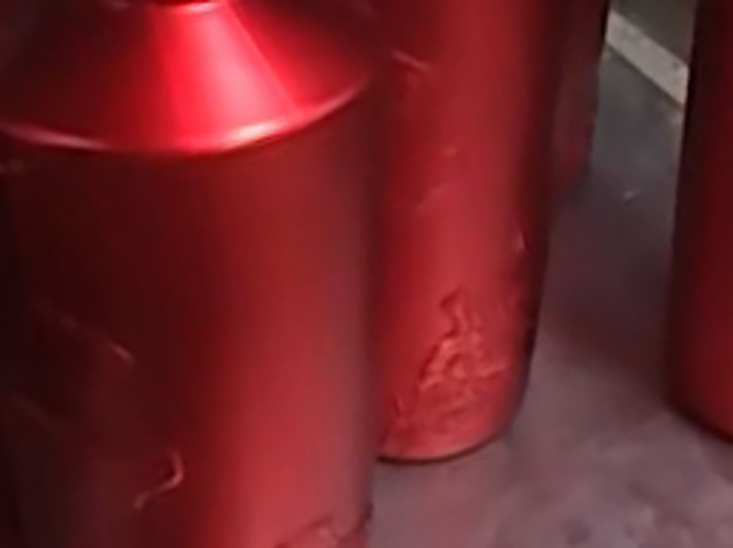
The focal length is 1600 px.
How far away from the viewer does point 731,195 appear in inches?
16.77

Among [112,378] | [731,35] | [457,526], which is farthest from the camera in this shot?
[457,526]

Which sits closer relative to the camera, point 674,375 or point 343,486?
point 343,486

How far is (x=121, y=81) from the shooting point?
266 millimetres

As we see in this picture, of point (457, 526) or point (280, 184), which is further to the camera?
point (457, 526)

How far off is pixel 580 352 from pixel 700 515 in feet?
0.249

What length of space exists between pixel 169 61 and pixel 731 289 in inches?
8.98

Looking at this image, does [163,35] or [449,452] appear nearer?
[163,35]

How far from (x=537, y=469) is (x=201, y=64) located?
230 millimetres

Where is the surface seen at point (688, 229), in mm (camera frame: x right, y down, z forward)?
(92, -13, 458)

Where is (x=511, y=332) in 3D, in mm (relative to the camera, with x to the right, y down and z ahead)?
(40, 16, 442)

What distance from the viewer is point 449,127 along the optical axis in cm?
38.9

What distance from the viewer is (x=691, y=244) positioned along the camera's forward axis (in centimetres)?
45.3

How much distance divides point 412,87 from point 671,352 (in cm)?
15.3

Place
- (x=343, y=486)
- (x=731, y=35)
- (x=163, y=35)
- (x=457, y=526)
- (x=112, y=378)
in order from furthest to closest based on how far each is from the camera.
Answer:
(x=457, y=526) → (x=731, y=35) → (x=343, y=486) → (x=112, y=378) → (x=163, y=35)

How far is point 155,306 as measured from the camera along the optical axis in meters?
0.288

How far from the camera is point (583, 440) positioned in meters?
0.472

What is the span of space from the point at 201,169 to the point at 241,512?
82 mm

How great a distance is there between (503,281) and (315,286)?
0.143 m

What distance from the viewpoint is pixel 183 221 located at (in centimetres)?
27.2

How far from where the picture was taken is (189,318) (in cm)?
28.7

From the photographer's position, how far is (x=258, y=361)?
296 mm

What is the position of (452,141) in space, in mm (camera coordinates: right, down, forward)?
(21, -32, 391)
